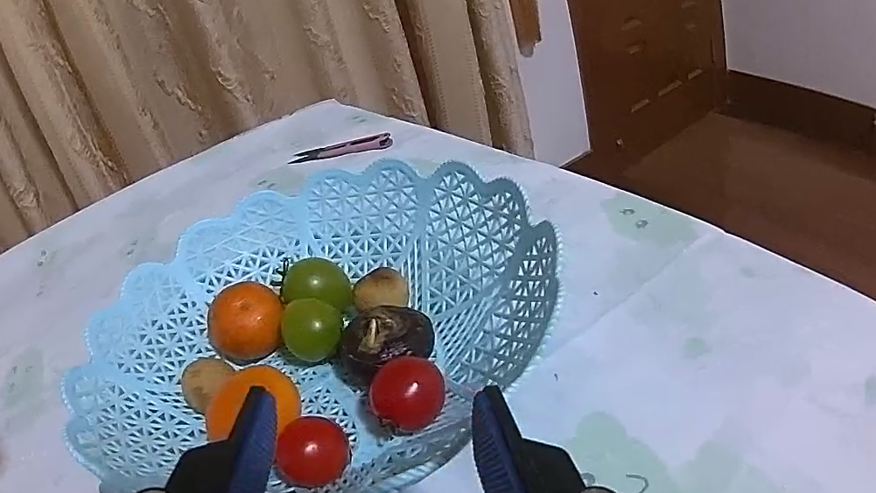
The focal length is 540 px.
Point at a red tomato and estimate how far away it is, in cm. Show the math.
Pixel: (407, 390)
Endpoints: (376, 374), (440, 410)
Span in the image = √((440 - 376)² + (410 - 374)²) = 73 px
Physical span ≈ 2.7 cm
Distance = focal length · physical span / span in the image = 540 · 2.7 / 73 = 20.0 cm
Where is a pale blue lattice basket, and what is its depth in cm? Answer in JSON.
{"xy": [465, 243], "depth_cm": 25.5}
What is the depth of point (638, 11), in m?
1.53
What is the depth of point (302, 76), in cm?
103.2
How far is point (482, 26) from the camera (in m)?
1.05
